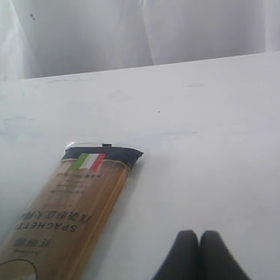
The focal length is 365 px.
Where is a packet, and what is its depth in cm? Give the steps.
Pixel: (59, 229)
Endpoints: (9, 234), (82, 270)
Apparent span = √((82 - 9)² + (270 - 234)²) = 81 px
Actual span ≈ 7.5 cm
Depth = focal length · actual span / apparent span = 365 · 7.5 / 81 = 33.8 cm
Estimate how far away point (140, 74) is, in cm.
68.0
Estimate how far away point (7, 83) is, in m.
0.691
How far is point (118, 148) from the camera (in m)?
0.436
